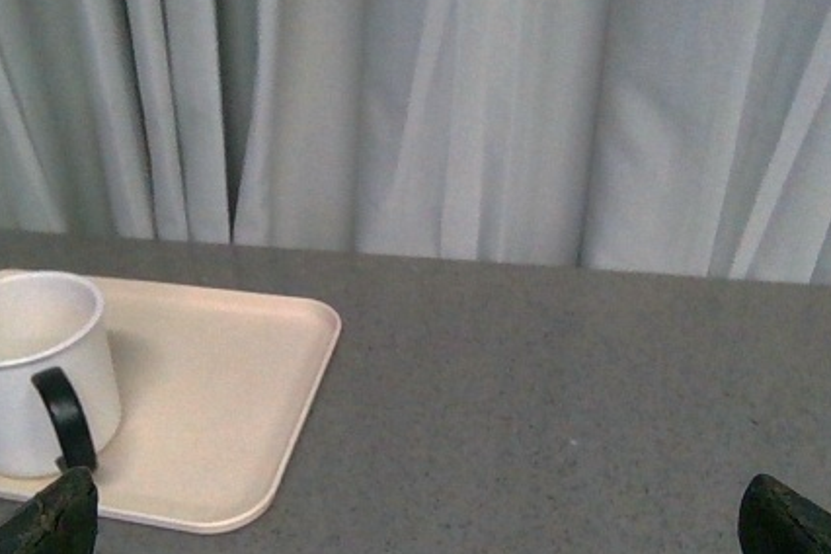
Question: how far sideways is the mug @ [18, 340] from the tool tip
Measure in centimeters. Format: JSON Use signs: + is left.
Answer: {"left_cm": 21.2}

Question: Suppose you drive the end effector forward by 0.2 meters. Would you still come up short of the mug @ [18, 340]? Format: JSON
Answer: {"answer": true}

